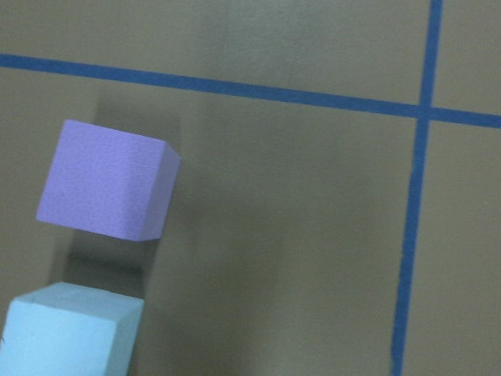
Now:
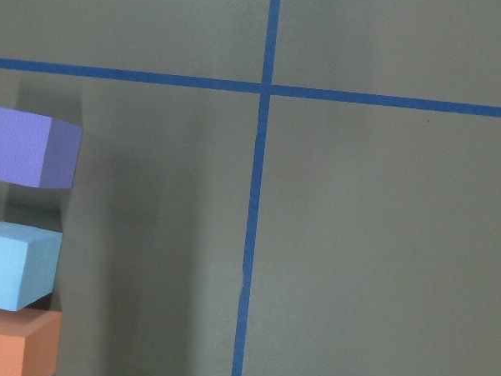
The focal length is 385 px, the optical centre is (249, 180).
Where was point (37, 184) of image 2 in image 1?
[136, 236]
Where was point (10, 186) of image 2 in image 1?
[76, 233]
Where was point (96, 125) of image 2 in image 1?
[197, 153]
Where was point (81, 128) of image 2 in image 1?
[178, 157]
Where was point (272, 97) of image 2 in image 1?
[432, 123]
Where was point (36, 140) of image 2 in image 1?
[137, 172]
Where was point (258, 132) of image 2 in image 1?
[414, 169]
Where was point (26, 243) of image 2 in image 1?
[112, 322]
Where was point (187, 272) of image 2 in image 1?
[318, 360]
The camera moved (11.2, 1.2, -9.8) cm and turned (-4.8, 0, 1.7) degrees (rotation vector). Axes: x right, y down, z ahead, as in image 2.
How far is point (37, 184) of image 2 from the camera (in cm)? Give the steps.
Same point in image 1: (136, 236)
Lens distortion: small
Corrected for the turn = (136, 236) rotated by (4.8, 0, -1.7) degrees = (138, 207)
Parallax in x = 138 - 37 = 101 px
Pixels from centre = 138 - 249 = -111 px
Depth = (focal length * move right - pixels from centre * move ahead) / parallax = (385 * 11.2 - (-111) * (-9.8)) / 101 = (4312 - 1087.8) / 101 = 3224.2 / 101 = 31.9 cm
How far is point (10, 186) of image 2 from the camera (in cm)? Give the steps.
Same point in image 1: (76, 233)
Lens distortion: small
Corrected for the turn = (76, 233) rotated by (4.8, 0, -1.7) degrees = (79, 205)
Parallax in x = 79 - 10 = 69 px
Pixels from centre = 79 - 249 = -170 px
Depth = (focal length * move right - pixels from centre * move ahead) / parallax = (385 * 11.2 - (-170) * (-9.8)) / 69 = (4312 - 1666) / 69 = 2646 / 69 = 38.3 cm
